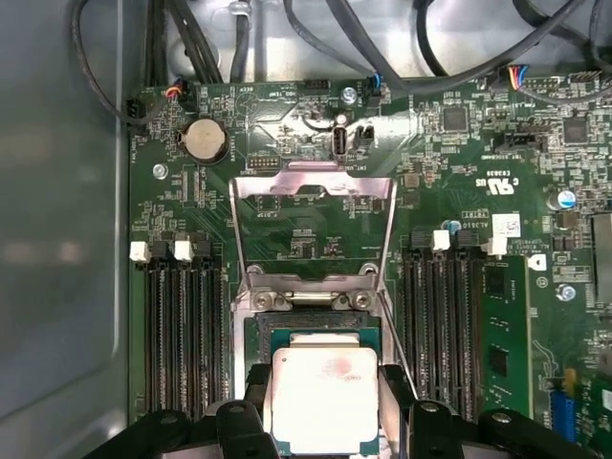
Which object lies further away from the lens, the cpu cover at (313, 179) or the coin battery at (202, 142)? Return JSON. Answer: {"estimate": "coin battery"}
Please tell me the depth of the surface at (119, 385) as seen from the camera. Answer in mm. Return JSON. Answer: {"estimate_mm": 178}
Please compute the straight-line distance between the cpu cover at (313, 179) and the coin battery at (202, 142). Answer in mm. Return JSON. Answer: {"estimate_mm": 73}
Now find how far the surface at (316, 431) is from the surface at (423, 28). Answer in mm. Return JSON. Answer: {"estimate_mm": 198}
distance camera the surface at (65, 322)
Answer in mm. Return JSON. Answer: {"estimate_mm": 143}
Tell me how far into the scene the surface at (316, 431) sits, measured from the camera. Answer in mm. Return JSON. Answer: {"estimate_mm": 154}
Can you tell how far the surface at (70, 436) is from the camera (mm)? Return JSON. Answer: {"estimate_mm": 145}
